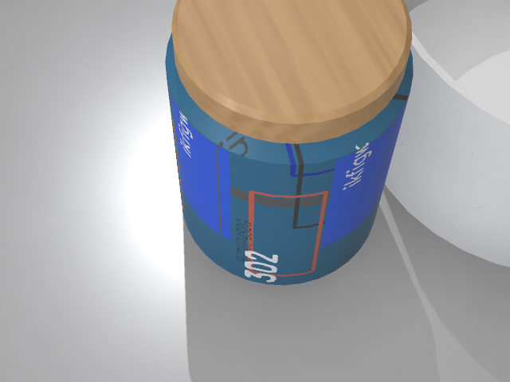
What distance is there between the spot at pixel <341, 1> and the jar at pixel <285, 127>?

0.051 m

Would the jar at pixel <285, 127> be more than 0.6 m from the camera in this shot? True or false?

false

Of the spot at pixel <341, 1> and the spot at pixel <79, 341>, which one is farther from the camera?

the spot at pixel <79, 341>

Estimate the true distance between the spot at pixel <410, 245> and the spot at pixel <432, 140>.

0.061 m

What's the distance from my viewpoint to the spot at pixel <393, 180>?

0.386 m

Next: the spot at pixel <379, 212> or the spot at pixel <432, 140>, which is closer to the camera?

the spot at pixel <432, 140>

